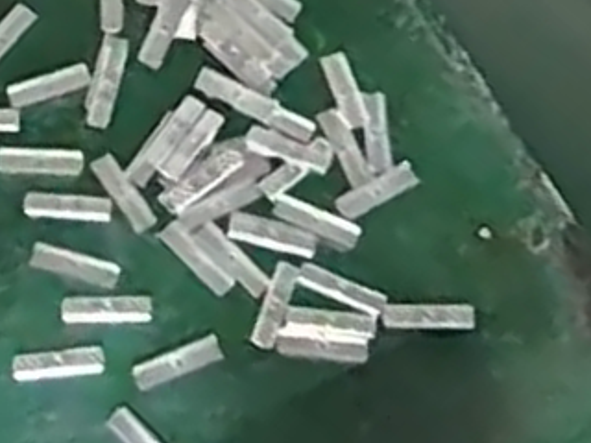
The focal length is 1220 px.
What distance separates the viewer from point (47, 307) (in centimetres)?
40.9

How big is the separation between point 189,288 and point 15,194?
0.07m

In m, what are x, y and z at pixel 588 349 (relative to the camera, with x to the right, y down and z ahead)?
(0.096, 0.043, 0.432)

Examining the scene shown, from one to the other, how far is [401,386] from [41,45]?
0.571 ft

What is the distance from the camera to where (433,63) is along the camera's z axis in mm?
459

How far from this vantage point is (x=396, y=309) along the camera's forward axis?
0.43m

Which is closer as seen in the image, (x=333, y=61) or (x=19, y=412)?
(x=19, y=412)

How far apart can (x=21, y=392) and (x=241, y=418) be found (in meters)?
0.07

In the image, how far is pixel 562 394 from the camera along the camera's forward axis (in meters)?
0.43

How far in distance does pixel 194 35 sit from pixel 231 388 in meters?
0.13

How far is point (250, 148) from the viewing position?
0.43 metres

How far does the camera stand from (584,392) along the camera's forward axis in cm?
43.0

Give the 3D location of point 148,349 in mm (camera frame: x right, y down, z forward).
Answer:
(-49, 43, 411)

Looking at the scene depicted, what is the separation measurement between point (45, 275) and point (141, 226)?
38 millimetres

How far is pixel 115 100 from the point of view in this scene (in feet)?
1.42

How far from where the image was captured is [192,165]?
16.89 inches

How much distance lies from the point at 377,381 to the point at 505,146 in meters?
0.10

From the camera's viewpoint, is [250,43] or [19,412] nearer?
[19,412]

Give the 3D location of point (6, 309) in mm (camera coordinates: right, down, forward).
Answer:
(-98, 30, 407)

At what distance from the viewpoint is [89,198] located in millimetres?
424
